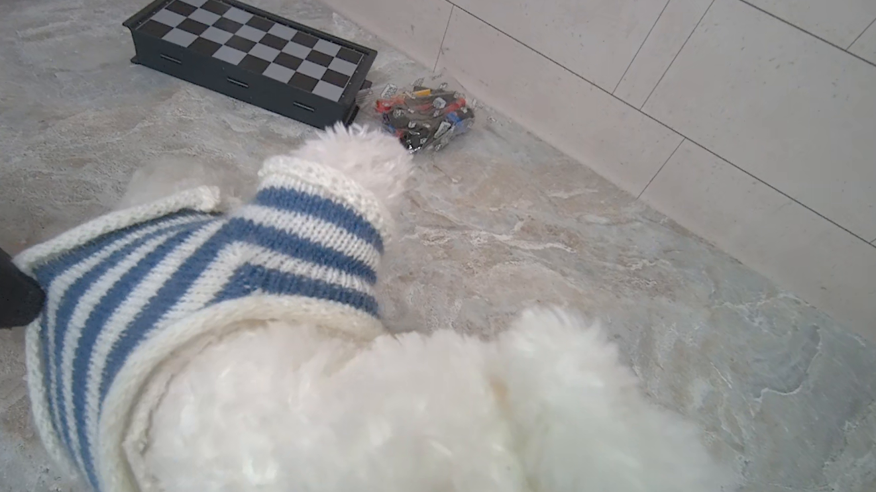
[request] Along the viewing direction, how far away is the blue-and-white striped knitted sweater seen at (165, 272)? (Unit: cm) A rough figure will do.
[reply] 13 centimeters
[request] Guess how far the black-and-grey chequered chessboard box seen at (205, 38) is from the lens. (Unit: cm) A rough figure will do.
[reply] 48 centimeters
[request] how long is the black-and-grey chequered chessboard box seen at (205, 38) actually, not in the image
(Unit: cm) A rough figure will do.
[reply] 25 centimeters
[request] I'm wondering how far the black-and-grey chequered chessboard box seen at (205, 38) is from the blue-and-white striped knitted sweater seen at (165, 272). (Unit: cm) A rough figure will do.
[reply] 46 centimeters
